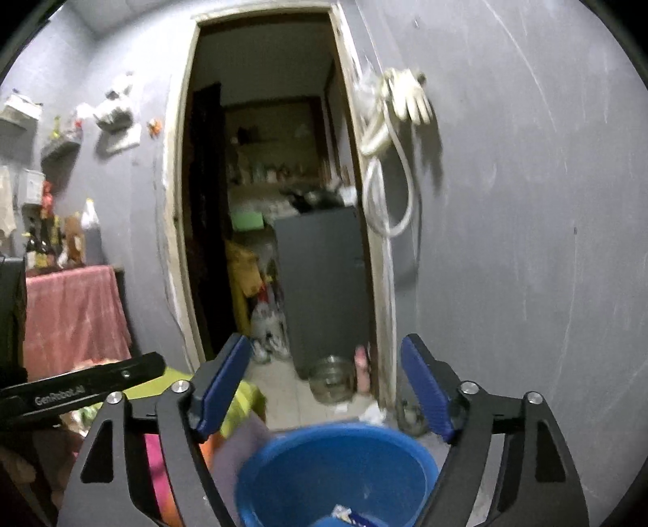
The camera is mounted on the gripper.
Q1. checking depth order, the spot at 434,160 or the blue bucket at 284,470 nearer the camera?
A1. the blue bucket at 284,470

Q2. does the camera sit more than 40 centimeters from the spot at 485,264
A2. yep

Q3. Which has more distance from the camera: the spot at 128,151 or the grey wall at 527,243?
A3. the spot at 128,151

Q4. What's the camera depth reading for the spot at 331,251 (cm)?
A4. approximately 118.7 centimeters

